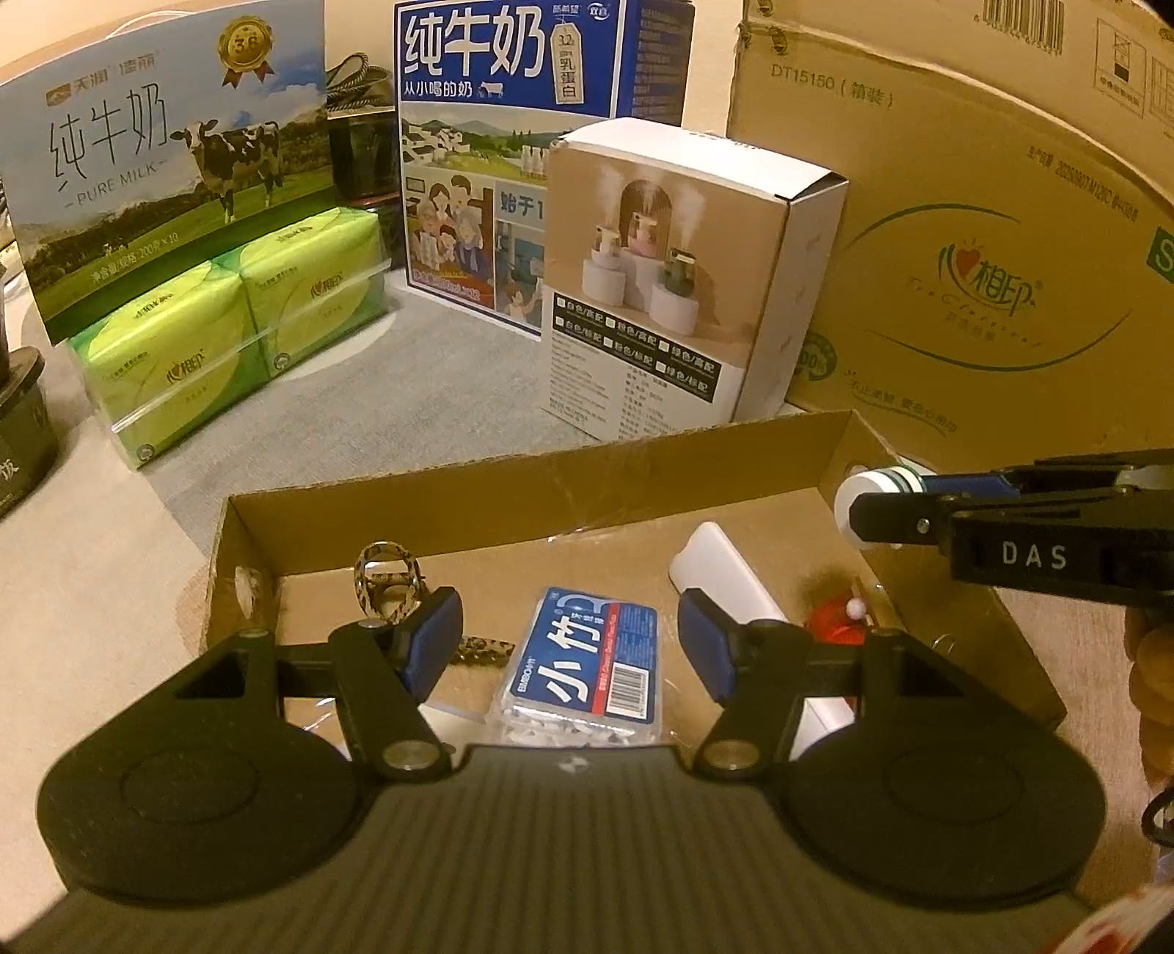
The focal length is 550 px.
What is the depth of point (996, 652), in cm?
19.1
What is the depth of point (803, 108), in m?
0.267
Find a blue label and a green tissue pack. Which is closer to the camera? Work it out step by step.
Blue label: pixel (588, 654), depth ~ 19.2 cm
Green tissue pack: pixel (312, 276), depth ~ 36.4 cm
Depths: 19.2 < 36.4
Closer: blue label
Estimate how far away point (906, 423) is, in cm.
34.7
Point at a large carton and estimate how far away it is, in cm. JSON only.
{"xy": [992, 312], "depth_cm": 26.4}
